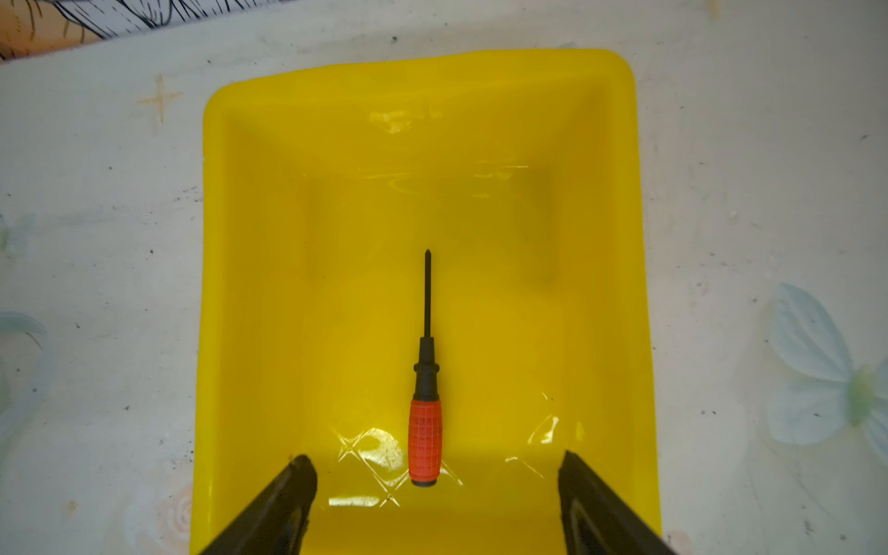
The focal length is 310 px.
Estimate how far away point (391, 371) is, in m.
0.19
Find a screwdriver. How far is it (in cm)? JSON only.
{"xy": [426, 433], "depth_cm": 17.1}
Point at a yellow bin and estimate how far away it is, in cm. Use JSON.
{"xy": [250, 288], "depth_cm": 14.3}
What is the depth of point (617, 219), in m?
0.12
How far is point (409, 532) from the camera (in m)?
0.19
